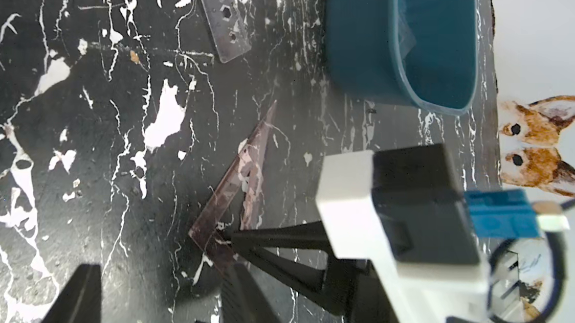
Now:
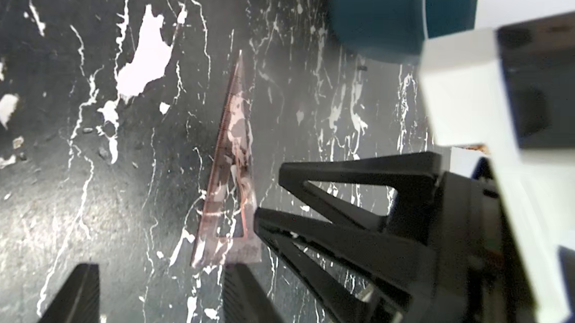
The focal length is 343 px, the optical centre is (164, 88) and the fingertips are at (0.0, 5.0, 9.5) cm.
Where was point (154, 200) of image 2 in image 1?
[177, 228]
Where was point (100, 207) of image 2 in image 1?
[134, 232]
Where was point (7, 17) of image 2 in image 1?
[69, 99]
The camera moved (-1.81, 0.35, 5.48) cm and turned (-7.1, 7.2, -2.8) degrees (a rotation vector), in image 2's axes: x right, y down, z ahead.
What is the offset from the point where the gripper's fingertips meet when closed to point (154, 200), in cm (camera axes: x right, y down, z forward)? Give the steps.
Match in image 1: (177, 228)
Lens distortion: small
Without the rotation = (177, 228) rotated by (7.1, -7.2, 2.8) degrees = (129, 180)
Parallax in x = 129 - 154 = -25 px
Pixels from centre = 129 - 164 = -35 px
Depth = (focal length * move right - pixels from centre * move ahead) / parallax = (343 * (-1.81) - (-35) * 5.48) / (-25) = (-620.83 - (-191.8)) / (-25) = -429.03 / (-25) = 17.2 cm
Right of the camera ≈ -0.5 cm
Down from the camera ≈ 5.2 cm
Offset = (right, down, depth) - fingertips = (-0.5, 5.2, 17.2) - (0.0, 5.0, 9.5) = (-0.5, 0.2, 7.7) cm
Between the fingers? no
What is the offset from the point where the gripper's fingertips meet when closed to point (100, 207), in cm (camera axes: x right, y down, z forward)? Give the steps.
Match in image 1: (134, 232)
Lens distortion: small, but non-square pixels can throw off triangulation
Depth ≈ 15.0 cm
Right of the camera ≈ -2.8 cm
Down from the camera ≈ 4.9 cm
Offset = (right, down, depth) - fingertips = (-2.8, 4.9, 15.0) - (0.0, 5.0, 9.5) = (-2.8, -0.1, 5.5) cm
Between the fingers? no
